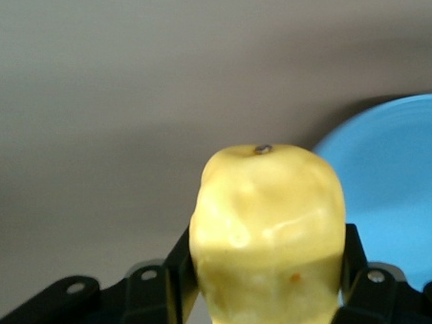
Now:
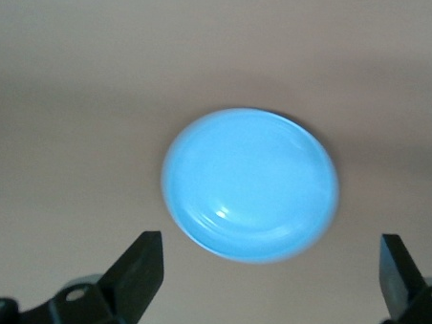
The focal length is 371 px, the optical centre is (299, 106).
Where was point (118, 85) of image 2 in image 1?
[187, 119]
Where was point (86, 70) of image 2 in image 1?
[134, 110]
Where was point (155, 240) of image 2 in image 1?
on the gripper
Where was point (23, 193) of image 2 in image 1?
hidden
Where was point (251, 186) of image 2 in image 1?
[420, 215]
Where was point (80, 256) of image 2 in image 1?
out of view
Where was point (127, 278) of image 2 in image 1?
on the gripper
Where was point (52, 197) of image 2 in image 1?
hidden
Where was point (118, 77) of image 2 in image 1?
[184, 108]
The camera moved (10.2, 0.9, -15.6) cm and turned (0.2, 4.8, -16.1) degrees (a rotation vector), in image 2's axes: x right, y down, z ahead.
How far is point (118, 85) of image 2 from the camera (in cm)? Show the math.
In image 1: (187, 119)
Lens distortion: small
Without the rotation = (187, 119) rotated by (-0.2, -4.8, 16.1) degrees = (153, 84)
Shift in x = 153 − 118 = 35 px
Pixels from centre = 153 − 299 = -146 px
Depth = (focal length × move right − pixels from centre × move ahead) / shift = (371 × 10.2 − (-146) × (-15.6)) / 35 = (3784.2 − 2277.6) / 35 = 1506.6 / 35 = 43.0 cm
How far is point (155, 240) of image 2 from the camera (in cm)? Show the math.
In image 1: it moves with the camera, so can't triangulate
Depth by eye ≈ 14.2 cm
